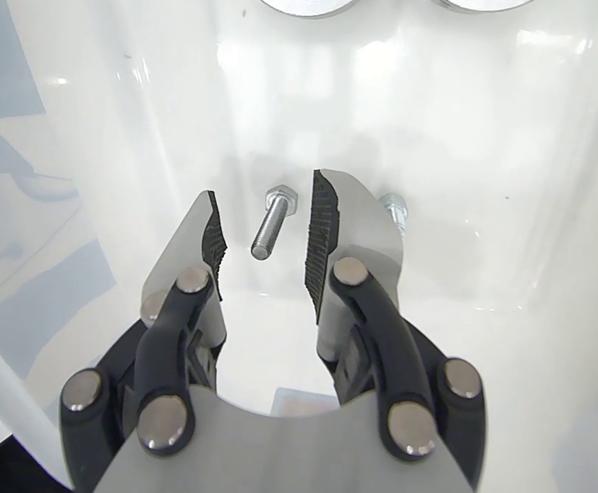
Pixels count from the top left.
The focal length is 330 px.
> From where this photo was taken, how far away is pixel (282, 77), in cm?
The camera is 11.8 cm from pixel (282, 77).
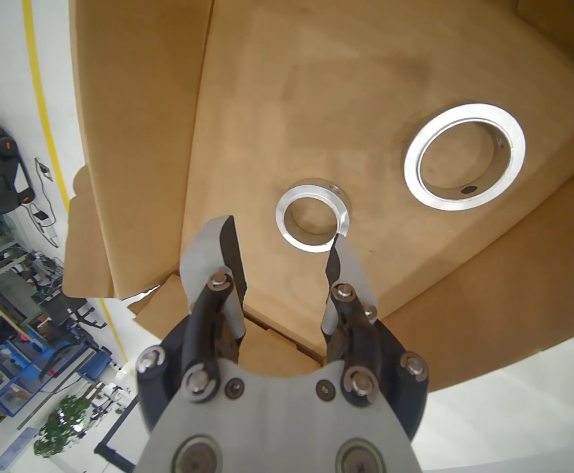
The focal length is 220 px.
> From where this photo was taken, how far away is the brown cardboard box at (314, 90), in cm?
The camera is 11.1 cm from the brown cardboard box at (314, 90).
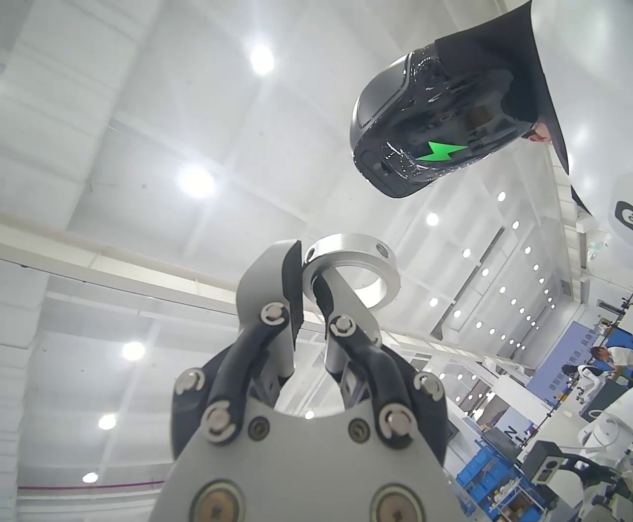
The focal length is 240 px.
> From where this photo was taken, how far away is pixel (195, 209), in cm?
The camera is 484.1 cm from pixel (195, 209).
